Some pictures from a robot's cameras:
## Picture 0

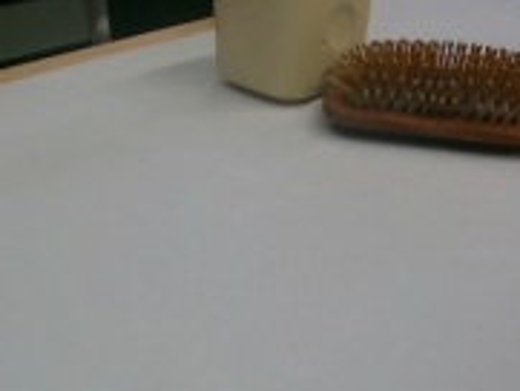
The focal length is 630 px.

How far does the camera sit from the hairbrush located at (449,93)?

~344 millimetres.

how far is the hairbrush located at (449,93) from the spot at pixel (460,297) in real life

~138 millimetres.

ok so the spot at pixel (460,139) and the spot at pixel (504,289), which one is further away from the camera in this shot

The spot at pixel (460,139).

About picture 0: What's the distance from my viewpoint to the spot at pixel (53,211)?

~296 millimetres.

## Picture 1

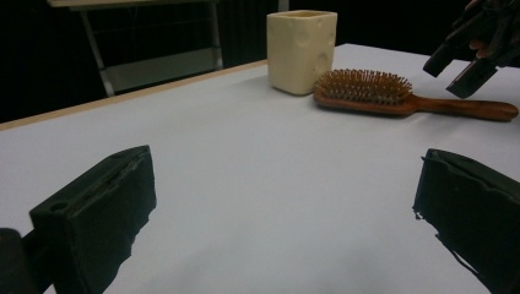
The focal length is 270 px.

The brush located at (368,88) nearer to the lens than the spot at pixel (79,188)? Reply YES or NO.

NO.

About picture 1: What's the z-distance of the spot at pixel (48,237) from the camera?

~57 millimetres.

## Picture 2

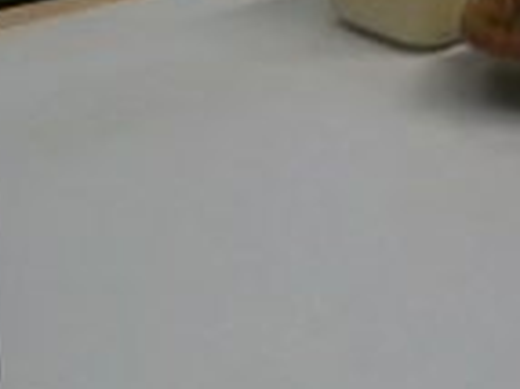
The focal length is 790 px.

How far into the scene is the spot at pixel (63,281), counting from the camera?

~252 millimetres.

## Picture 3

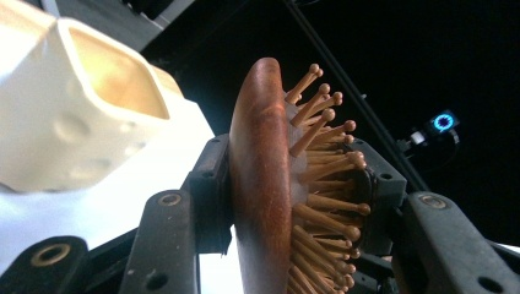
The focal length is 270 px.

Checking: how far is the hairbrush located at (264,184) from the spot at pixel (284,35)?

~1342 millimetres.

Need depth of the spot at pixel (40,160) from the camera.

~177 millimetres.

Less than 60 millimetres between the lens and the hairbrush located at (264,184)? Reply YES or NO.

NO.

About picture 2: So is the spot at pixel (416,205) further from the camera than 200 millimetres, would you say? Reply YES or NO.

YES.

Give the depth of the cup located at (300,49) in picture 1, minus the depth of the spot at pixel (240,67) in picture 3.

-990 millimetres.

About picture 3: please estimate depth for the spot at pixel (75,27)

~185 millimetres.

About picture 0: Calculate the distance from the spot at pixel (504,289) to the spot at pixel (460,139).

~123 millimetres.

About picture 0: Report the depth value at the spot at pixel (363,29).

~426 millimetres.

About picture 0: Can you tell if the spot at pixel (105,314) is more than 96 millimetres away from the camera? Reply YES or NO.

YES.

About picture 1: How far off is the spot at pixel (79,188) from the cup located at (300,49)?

~350 millimetres.

